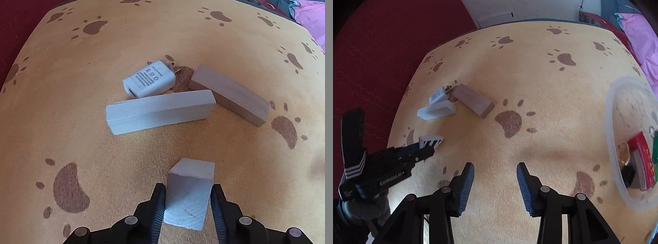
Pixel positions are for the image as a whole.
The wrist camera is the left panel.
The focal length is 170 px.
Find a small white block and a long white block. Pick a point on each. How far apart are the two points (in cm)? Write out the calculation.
Small white block: pixel (189, 200), depth ≈ 10.7 cm
Long white block: pixel (159, 114), depth ≈ 13.4 cm
Difference in the image plane ≈ 6.5 cm
Depth difference = 13.4 - 10.7 = 2.7 cm
Distance = √(difference in the image plane² + depth difference²) = √(6.5² + 2.7²) = 7.0 cm
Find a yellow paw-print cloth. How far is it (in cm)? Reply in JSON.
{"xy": [104, 172], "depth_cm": 13.1}
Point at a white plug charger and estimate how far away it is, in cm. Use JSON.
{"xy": [150, 81], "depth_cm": 14.5}
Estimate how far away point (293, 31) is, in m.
0.328
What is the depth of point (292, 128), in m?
0.190
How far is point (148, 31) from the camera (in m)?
0.198
